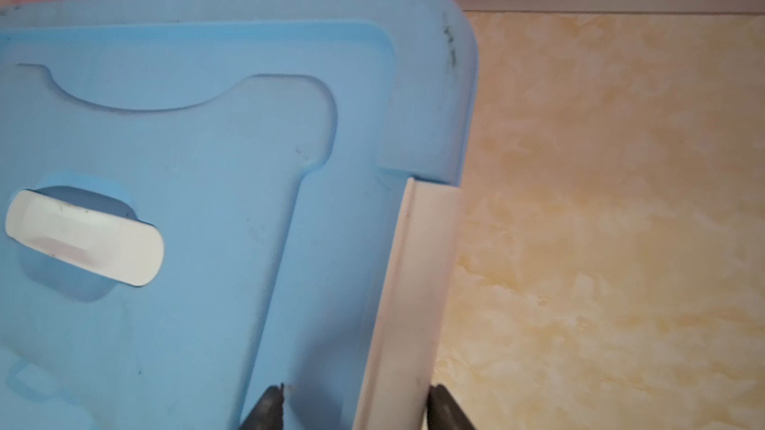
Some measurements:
Distance from the end of the fingers to the white handle at (82, 237), please. Measure in cm.

14.3 centimeters

